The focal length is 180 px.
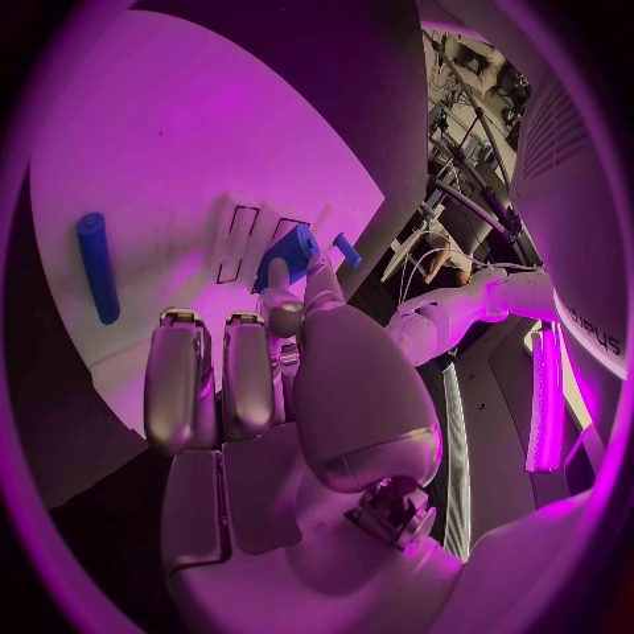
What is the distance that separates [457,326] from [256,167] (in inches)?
16.36

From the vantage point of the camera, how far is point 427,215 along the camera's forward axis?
41.73 inches

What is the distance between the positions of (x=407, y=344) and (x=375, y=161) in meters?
0.240

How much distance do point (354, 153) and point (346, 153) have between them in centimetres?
1.4

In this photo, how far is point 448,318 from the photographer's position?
296mm

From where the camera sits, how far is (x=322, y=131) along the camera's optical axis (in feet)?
0.349

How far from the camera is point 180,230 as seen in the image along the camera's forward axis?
84 millimetres

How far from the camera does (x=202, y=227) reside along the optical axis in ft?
0.312

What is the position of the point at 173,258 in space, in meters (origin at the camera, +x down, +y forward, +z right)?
(-0.030, 0.091, -0.088)

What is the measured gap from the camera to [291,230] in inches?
5.13

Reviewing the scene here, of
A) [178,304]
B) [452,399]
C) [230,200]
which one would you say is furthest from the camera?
[452,399]

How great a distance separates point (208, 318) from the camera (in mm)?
157

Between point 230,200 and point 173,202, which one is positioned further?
point 230,200

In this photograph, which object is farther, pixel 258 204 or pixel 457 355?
pixel 457 355

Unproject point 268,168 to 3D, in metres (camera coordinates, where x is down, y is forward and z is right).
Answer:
(-0.079, 0.101, -0.029)

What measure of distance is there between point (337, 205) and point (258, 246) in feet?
0.363

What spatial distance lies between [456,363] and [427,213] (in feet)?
6.699

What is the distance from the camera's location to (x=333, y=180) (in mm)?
155

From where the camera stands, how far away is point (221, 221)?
0.101m

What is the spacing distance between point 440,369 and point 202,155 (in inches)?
119.93

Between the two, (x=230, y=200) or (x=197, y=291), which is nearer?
(x=230, y=200)

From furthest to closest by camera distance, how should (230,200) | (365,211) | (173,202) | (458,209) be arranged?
(458,209)
(365,211)
(230,200)
(173,202)

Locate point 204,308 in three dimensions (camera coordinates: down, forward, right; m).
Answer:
(-0.005, 0.144, -0.097)
